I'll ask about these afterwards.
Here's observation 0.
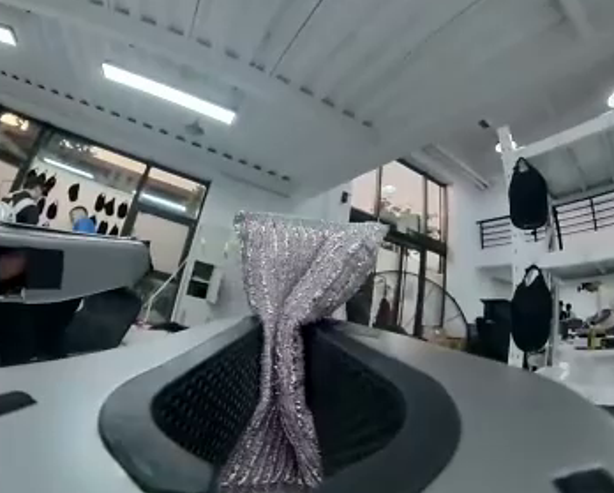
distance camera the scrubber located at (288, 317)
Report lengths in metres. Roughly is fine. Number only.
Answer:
0.1
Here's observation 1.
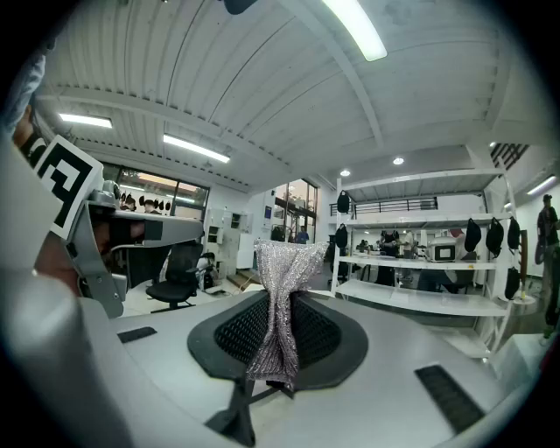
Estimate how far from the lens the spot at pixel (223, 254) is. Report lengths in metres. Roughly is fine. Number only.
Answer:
3.3
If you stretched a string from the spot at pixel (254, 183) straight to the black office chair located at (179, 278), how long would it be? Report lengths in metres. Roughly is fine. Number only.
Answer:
3.3
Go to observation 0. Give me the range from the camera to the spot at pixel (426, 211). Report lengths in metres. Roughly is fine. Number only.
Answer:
5.7
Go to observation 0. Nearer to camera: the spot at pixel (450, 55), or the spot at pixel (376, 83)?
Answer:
spot at pixel (450, 55)
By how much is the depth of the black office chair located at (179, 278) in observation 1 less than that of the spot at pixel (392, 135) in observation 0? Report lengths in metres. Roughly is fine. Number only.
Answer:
1.0
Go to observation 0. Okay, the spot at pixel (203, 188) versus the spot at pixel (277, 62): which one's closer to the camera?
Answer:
spot at pixel (277, 62)
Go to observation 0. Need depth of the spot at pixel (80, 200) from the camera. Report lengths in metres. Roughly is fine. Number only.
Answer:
2.8
